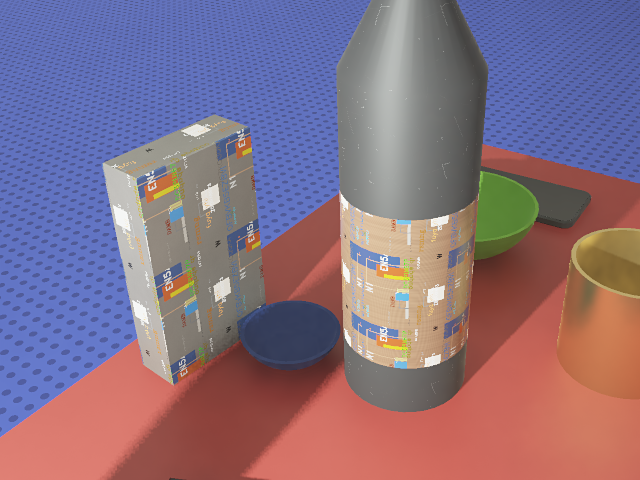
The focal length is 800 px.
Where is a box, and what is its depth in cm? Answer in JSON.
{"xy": [188, 242], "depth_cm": 54.5}
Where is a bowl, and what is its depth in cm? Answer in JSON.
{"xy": [290, 334], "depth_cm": 62.3}
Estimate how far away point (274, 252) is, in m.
0.729
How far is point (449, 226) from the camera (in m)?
0.478
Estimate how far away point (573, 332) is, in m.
0.561
